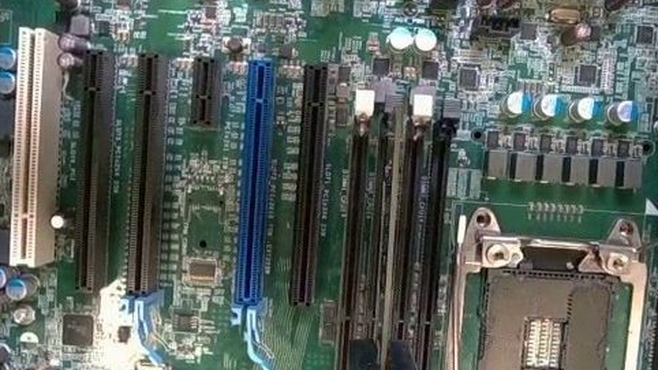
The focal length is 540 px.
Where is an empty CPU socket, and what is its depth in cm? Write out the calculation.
Location: (542, 328)
Edges: (485, 335), (605, 347)
Apparent size = sqrt((605 - 485)^2 + (347 - 335)^2) = 121 px
Actual size ≈ 4.7 cm
Depth = focal length * actual size / apparent size = 540 * 4.7 / 121 = 21.0 cm
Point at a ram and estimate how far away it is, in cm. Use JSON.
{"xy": [388, 225], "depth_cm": 20.4}
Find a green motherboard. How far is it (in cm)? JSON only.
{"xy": [189, 254], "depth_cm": 20.7}
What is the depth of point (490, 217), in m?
0.206
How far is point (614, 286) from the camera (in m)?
0.206
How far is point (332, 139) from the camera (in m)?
0.205
